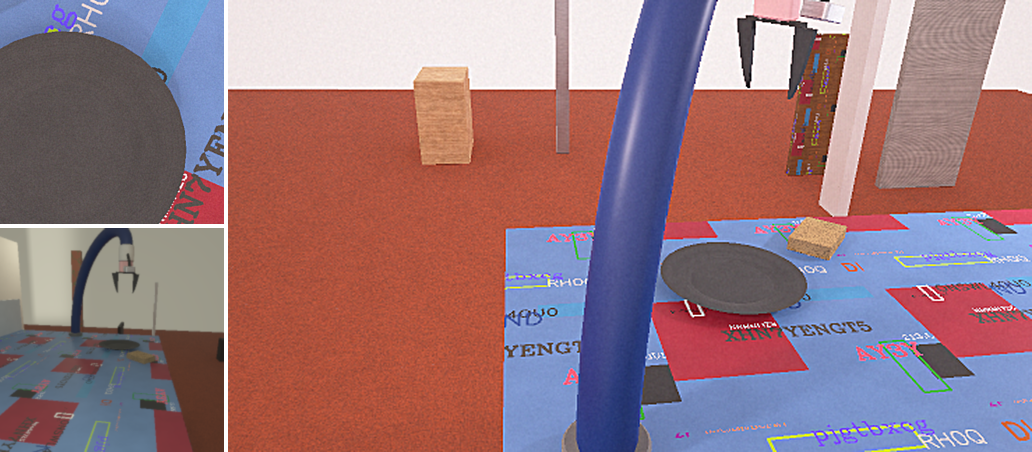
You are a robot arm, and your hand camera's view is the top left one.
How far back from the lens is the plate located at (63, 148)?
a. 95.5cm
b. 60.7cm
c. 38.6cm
c
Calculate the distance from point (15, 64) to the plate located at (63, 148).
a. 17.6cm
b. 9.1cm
b
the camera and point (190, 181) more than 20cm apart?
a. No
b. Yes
b
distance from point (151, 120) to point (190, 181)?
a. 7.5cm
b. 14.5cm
a
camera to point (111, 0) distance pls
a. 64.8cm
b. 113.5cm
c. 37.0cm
c
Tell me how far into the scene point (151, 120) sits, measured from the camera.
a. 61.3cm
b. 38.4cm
b
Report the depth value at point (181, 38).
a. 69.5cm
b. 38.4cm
b
